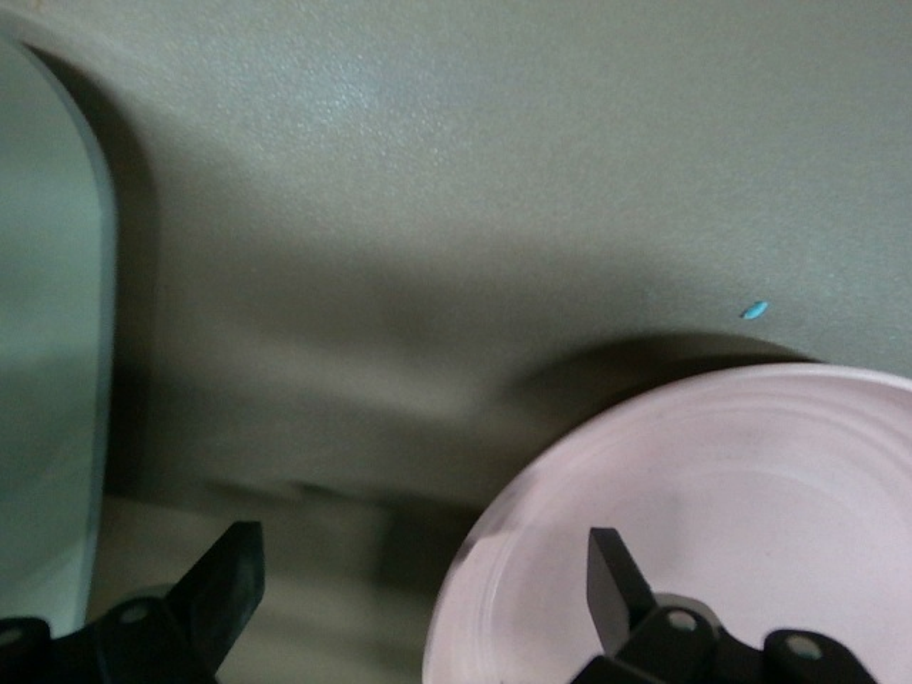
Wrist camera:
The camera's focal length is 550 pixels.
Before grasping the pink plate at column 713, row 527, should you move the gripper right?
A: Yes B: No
A
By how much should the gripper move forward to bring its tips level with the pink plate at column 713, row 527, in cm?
1.4 centimetres
